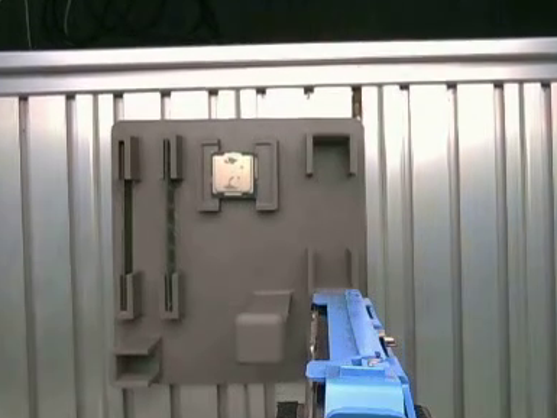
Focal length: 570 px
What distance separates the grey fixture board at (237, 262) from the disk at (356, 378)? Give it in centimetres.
about 34.4 centimetres
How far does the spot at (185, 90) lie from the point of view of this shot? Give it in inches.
about 19.1 inches
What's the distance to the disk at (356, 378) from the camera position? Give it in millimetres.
about 133 millimetres
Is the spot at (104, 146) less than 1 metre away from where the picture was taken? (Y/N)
Y
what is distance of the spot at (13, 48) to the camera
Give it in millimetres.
about 1369 millimetres
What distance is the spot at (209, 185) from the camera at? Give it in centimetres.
about 46.5 centimetres
